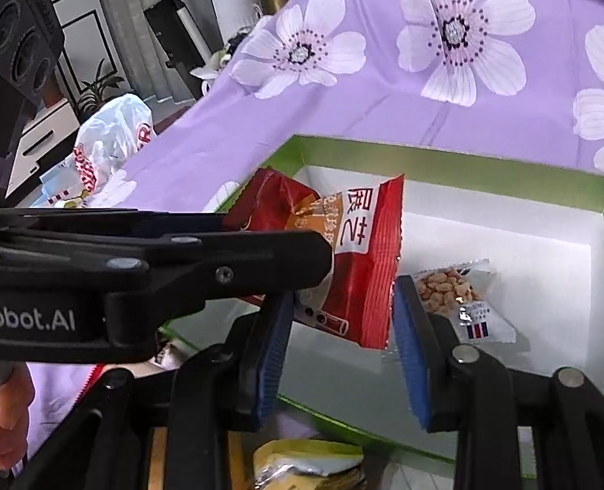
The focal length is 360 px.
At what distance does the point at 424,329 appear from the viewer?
8.8 centimetres

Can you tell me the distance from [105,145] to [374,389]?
810 mm

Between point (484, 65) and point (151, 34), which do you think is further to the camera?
point (151, 34)

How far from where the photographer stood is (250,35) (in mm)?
618

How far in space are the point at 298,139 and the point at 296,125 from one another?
15.2cm

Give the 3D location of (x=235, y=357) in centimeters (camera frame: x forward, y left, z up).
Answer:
(8.1, 1.6, -2.7)

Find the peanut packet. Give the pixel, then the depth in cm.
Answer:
[454,294], 18.7 cm

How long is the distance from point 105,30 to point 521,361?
2654 millimetres

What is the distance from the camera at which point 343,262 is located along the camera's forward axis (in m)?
0.128

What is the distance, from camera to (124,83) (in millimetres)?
2072

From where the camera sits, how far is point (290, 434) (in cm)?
20.1

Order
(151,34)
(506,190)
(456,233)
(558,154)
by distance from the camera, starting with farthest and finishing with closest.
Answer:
(151,34)
(558,154)
(456,233)
(506,190)

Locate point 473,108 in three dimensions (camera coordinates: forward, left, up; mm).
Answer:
(407, -225, 178)

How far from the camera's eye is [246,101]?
540 millimetres

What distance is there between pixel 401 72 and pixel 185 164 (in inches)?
14.04

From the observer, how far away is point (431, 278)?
197mm

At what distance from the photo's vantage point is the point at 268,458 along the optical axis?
0.155m

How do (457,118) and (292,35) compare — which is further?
(292,35)
